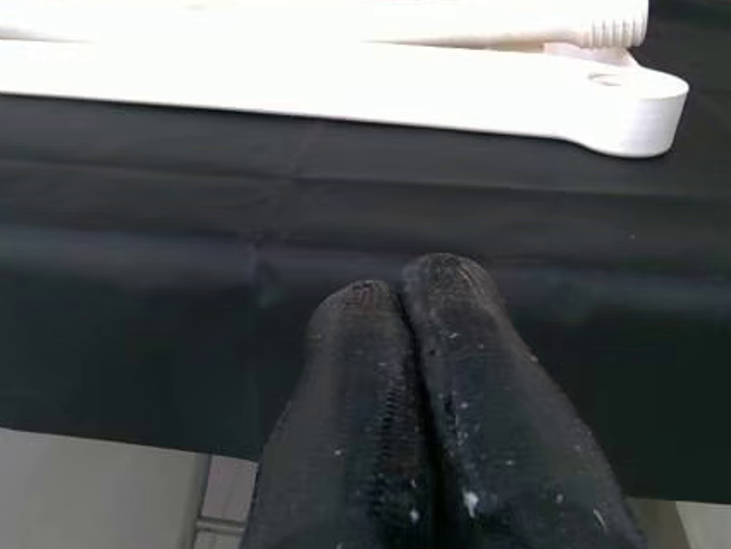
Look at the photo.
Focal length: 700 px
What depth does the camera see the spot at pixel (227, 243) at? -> 11.0in
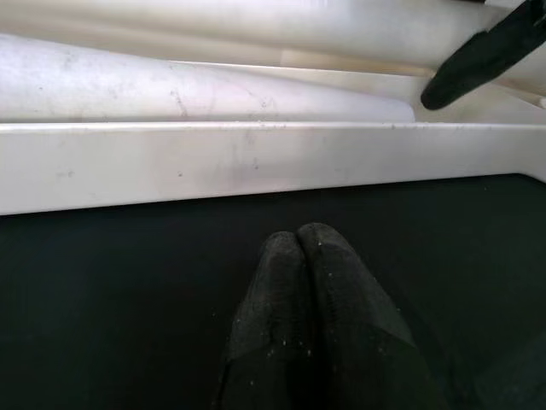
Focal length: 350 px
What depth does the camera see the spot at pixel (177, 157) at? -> 4.4in
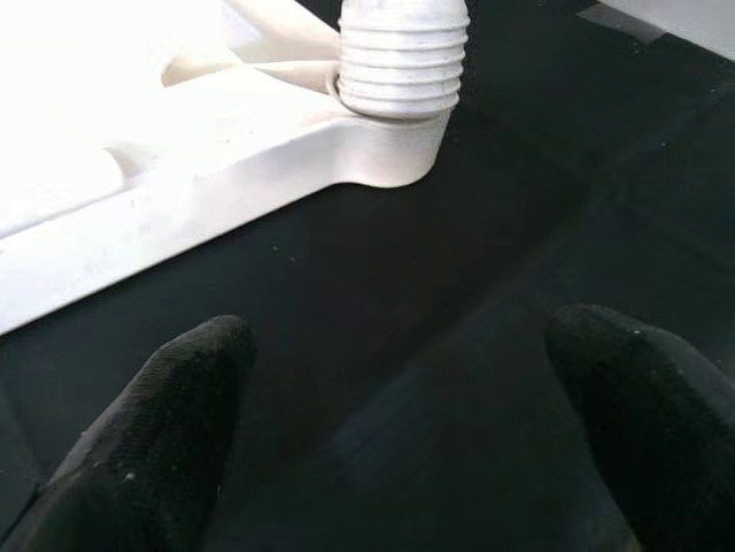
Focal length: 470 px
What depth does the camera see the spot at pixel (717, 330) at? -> 8.0in
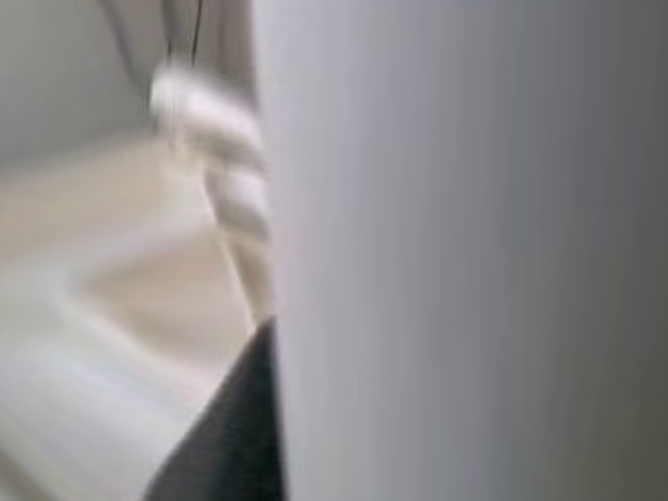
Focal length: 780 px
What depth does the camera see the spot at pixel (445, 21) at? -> 1.7in
